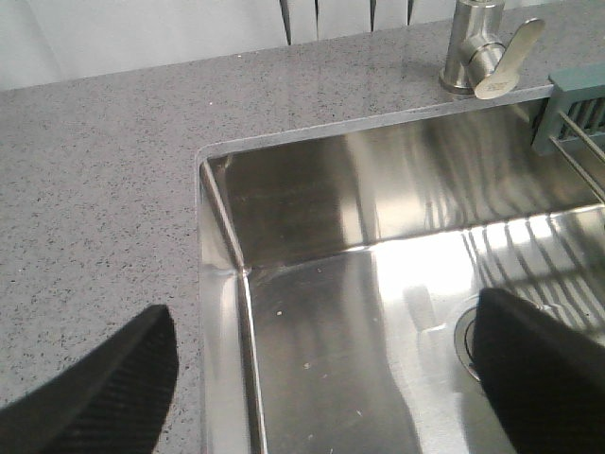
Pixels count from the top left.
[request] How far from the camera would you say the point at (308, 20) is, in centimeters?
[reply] I'd estimate 56.2 cm.
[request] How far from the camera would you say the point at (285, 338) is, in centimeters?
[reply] I'd estimate 52.6 cm.
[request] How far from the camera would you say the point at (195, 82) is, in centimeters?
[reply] I'd estimate 53.2 cm.
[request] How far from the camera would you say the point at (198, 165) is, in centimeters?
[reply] I'd estimate 44.0 cm.
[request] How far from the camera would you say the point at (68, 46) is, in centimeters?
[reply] I'd estimate 52.9 cm.
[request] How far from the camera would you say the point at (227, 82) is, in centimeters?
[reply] I'd estimate 52.8 cm.
